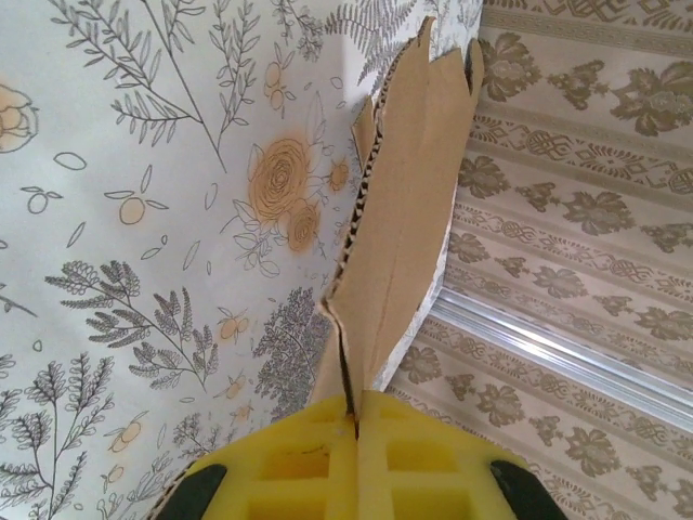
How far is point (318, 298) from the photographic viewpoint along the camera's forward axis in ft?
0.95

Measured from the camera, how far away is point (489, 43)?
0.39m

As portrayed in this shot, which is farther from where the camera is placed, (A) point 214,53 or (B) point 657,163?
(B) point 657,163

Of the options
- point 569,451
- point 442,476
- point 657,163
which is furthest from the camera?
point 569,451

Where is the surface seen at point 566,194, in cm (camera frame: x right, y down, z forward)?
(24.1, -7.4, 46.6)

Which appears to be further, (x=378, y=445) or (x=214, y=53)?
(x=214, y=53)

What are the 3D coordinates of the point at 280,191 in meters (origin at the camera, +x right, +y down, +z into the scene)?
(-0.033, -0.033, 0.203)

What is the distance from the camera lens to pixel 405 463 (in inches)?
2.84

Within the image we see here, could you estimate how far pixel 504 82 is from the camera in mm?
409

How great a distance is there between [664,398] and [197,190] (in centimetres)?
72.1

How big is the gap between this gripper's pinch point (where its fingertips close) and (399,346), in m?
0.50

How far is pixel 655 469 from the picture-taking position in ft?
1.89

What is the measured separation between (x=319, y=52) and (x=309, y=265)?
0.393ft

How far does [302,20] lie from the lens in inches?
6.73

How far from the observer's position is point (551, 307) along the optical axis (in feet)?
2.04

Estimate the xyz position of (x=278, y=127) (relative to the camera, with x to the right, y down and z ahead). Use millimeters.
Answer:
(-31, -58, 183)

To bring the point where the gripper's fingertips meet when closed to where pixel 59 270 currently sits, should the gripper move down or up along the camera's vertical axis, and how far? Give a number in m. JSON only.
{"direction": "up", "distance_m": 0.032}

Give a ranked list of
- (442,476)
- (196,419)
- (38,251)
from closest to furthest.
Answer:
(442,476) → (38,251) → (196,419)

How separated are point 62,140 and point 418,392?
2.100 ft

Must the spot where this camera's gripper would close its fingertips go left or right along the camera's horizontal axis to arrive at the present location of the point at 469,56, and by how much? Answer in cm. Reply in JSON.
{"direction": "right", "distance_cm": 10.3}

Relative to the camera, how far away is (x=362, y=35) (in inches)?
8.36

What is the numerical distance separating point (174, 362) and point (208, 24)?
133 mm

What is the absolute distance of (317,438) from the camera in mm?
72

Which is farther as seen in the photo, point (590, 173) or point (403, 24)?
point (590, 173)

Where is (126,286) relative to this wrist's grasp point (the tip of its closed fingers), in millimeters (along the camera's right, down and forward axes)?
(-79, -25, 51)

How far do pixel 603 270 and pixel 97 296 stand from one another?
550mm

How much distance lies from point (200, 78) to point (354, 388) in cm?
11.4
